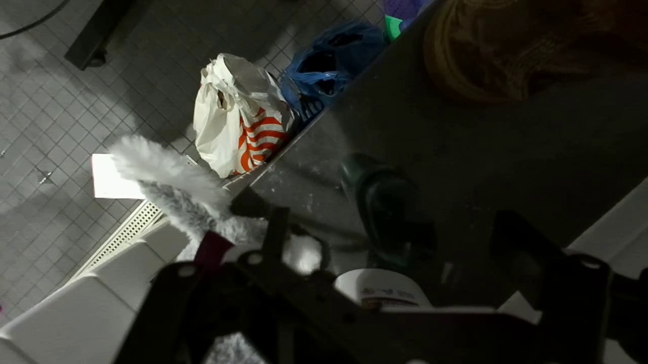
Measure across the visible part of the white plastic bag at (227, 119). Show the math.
Actual size ≈ 30.0 cm
Edge pixels: (197, 149), (272, 78)
Size in the image = sqrt((272 - 197)^2 + (149 - 78)^2) = 103 px
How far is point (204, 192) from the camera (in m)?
0.229
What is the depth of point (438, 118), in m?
0.272
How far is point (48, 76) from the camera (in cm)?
110.9
